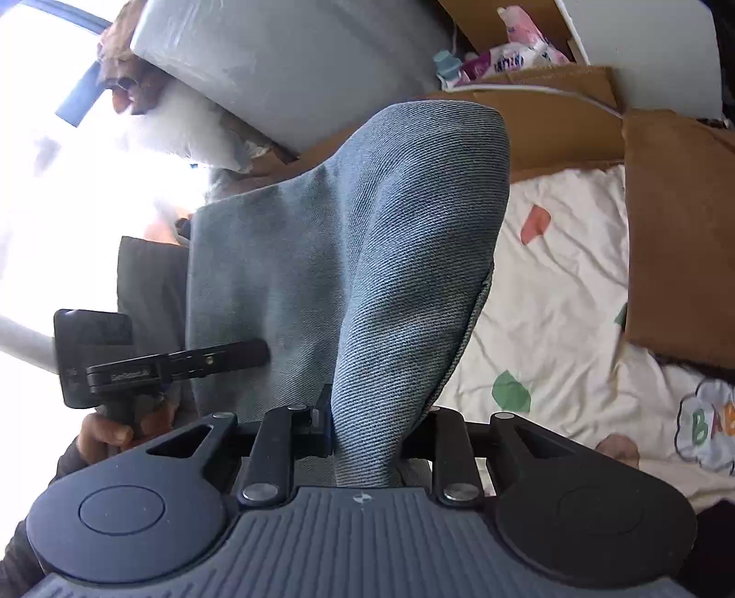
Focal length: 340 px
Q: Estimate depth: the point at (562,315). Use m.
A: I'd estimate 0.464 m.
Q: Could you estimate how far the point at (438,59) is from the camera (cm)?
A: Around 50.9 cm.
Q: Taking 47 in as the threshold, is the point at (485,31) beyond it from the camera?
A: No.
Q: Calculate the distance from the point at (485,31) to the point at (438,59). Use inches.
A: Estimated: 8.4 in.
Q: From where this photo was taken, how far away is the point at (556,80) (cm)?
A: 34.9 cm or so.
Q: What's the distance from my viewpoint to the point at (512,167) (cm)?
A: About 59.0 cm.
